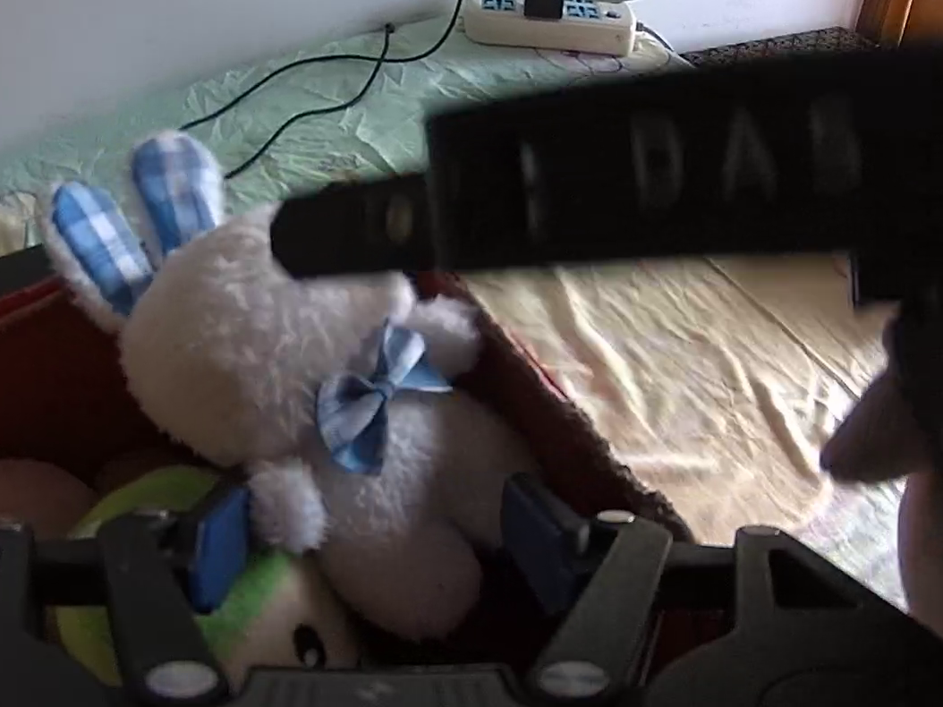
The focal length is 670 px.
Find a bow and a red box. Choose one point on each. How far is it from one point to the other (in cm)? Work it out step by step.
Bow: pixel (373, 399), depth ≈ 17.2 cm
Red box: pixel (20, 372), depth ≈ 19.7 cm
Gap across the image ≈ 11.7 cm
Depth gap = 19.7 - 17.2 = 2.5 cm
Total distance = √(gap across the image² + depth gap²) = √(11.7² + 2.5²) = 12.0 cm
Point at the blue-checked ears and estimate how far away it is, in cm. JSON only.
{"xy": [180, 188], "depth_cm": 18.8}
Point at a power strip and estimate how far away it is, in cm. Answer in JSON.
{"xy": [554, 34], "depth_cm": 57.3}
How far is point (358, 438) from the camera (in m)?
0.170
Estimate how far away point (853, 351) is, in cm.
32.9
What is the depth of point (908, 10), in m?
1.007
